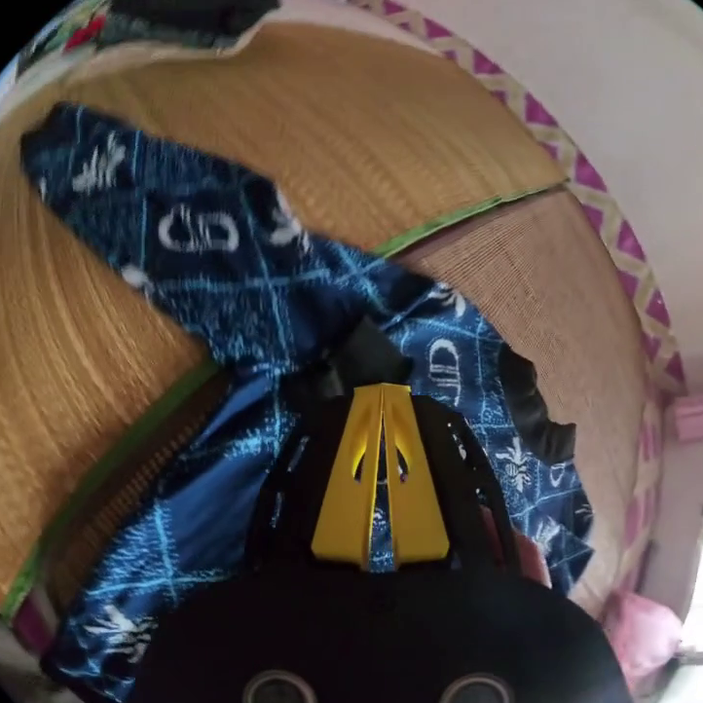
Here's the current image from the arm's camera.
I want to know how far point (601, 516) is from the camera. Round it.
12 inches

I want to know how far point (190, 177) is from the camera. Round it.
7 inches

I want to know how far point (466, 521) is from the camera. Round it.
2 inches

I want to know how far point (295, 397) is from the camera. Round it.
7 inches

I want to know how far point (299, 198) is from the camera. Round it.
9 inches

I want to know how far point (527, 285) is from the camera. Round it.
14 inches

